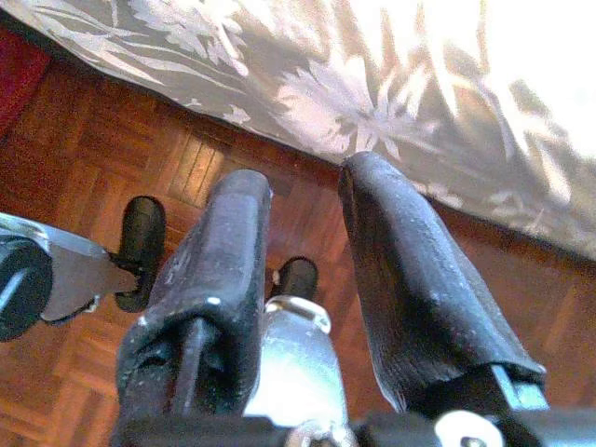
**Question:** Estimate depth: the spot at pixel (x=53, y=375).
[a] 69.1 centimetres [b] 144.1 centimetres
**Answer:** a

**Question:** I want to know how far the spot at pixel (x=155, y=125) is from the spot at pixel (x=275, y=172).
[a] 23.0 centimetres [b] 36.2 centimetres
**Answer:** a

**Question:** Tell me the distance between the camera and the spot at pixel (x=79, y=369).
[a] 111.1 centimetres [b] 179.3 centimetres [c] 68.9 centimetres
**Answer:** c

